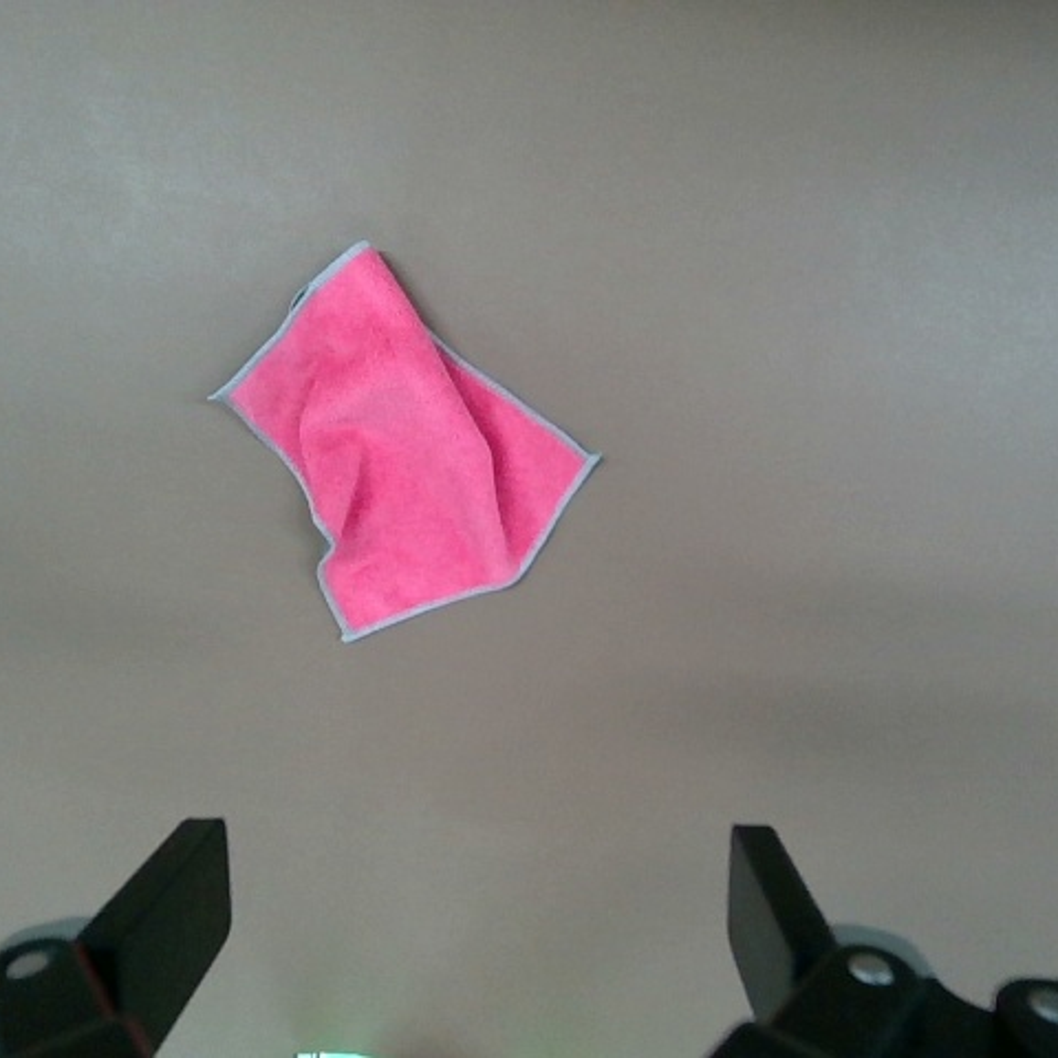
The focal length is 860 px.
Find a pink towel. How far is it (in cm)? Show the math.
Position in the image: (437, 483)
Endpoints: (258, 352), (509, 584)
Apparent size = √((509 − 258)² + (584 − 352)²) = 342 px
Real size ≈ 22.4 cm
Depth = focal length × real size ÷ apparent size = 860 × 22.4 ÷ 342 = 56.3 cm
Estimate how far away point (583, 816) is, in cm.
63.3
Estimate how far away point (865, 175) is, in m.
0.539
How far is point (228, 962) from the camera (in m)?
0.658
